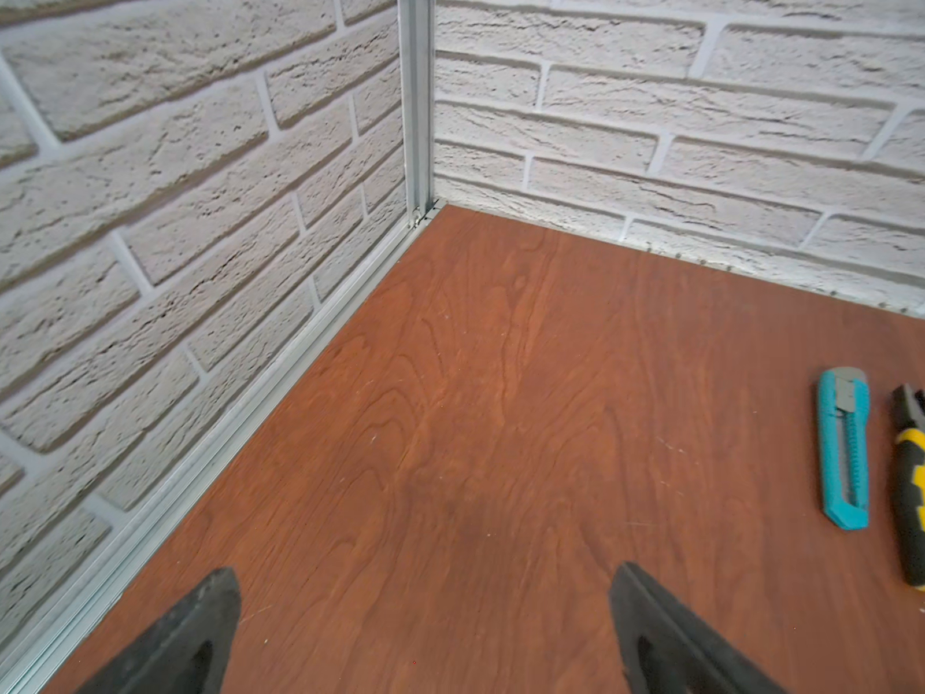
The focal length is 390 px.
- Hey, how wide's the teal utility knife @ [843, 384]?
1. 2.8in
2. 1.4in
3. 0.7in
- 2
